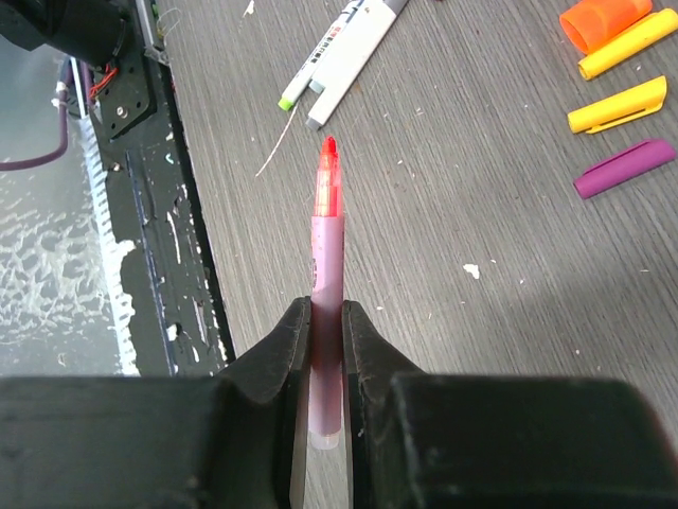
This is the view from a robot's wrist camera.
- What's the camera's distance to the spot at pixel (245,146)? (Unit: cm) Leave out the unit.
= 33.3
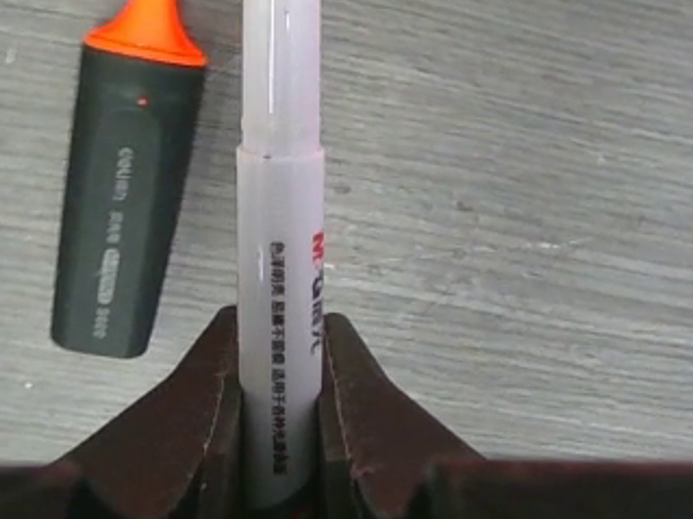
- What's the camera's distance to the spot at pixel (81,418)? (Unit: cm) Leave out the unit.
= 22.0
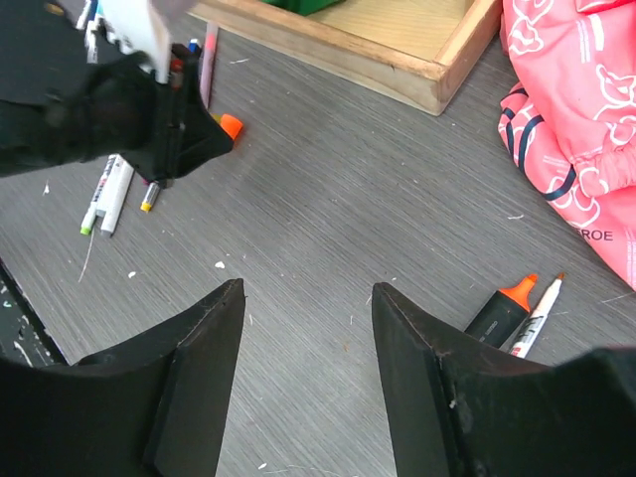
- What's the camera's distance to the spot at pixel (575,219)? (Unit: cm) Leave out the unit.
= 27.8
